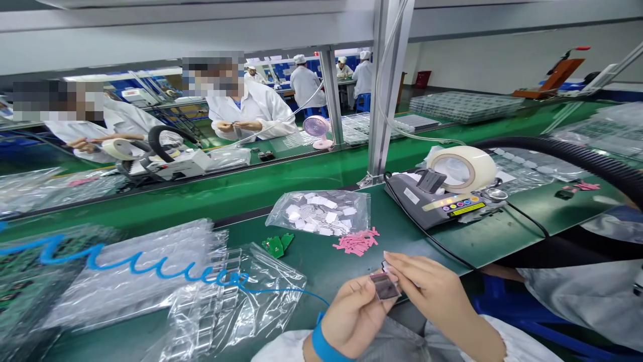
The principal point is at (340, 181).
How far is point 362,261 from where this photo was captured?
1.177 feet

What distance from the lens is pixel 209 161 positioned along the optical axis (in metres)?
0.756

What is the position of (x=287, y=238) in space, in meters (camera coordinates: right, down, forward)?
(-0.139, 0.199, 0.417)

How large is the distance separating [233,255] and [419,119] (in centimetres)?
125.6

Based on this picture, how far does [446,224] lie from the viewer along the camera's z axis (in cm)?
42.0

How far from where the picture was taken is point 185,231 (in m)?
0.397

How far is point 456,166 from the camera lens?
1.202 ft

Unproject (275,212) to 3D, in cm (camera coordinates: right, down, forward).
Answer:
(-17.8, 11.3, 43.0)

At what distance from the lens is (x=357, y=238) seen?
1.292 feet

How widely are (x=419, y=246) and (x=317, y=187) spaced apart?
670mm

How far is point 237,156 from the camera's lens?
31.95 inches

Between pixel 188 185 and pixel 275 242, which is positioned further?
pixel 188 185

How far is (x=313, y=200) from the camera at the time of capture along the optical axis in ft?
1.547

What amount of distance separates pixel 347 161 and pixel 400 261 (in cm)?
74.1

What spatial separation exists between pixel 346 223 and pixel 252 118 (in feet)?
3.271

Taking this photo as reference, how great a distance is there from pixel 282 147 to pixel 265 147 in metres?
0.156

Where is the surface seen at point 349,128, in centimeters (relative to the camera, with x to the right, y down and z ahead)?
(4.9, -42.4, 94.8)

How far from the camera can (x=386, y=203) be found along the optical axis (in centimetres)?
49.2

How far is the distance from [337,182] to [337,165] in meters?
0.174
